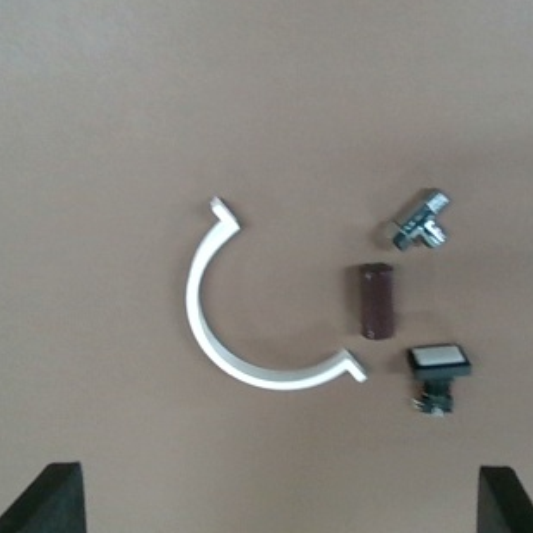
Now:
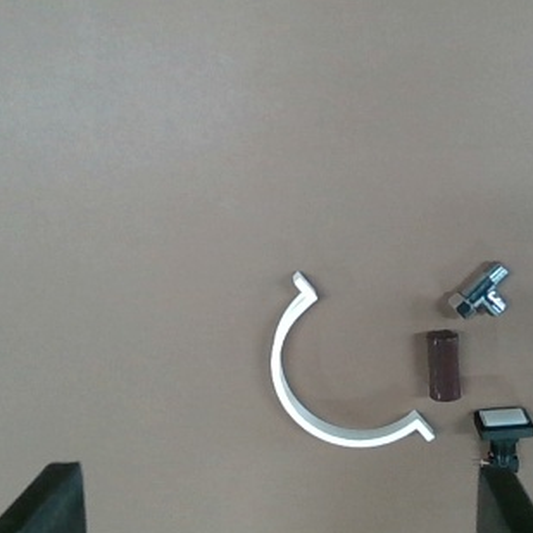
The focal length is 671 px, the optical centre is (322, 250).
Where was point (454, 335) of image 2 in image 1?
[389, 268]
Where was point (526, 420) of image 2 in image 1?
[462, 357]
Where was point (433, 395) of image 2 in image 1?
[365, 333]
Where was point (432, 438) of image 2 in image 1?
[363, 379]
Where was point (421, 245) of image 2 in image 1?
[354, 169]
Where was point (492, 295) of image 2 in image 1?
[430, 226]
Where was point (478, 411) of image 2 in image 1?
[412, 349]
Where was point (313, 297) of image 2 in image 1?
[234, 226]
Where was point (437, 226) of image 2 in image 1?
[372, 149]
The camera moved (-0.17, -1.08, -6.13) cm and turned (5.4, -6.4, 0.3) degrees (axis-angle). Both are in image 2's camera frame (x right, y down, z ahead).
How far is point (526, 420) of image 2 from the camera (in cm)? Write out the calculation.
In image 1: (462, 357)
Lens distortion: small
With the camera's turn undone = (462, 357) rotated by (-5.4, 6.4, -0.3) degrees = (547, 427)
Disparity in x = 547 - 526 = 21 px
Pixels from centre = 547 - 322 = 225 px
Depth = (focal length * move right - pixels from centre * move ahead) / disparity = (671 * (-0.17) - 225 * (-6.13)) / 21 = (-114.07 - (-1379.25)) / 21 = 1265.18 / 21 = 60.2 cm
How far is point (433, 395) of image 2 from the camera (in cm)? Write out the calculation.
In image 1: (365, 333)
Lens distortion: small
With the camera's turn undone = (365, 333) rotated by (-5.4, 6.4, -0.3) degrees = (443, 399)
Disparity in x = 443 - 433 = 10 px
Pixels from centre = 443 - 322 = 121 px
Depth = (focal length * move right - pixels from centre * move ahead) / disparity = (671 * (-0.17) - 121 * (-6.13)) / 10 = (-114.07 - (-741.73)) / 10 = 627.66 / 10 = 62.8 cm
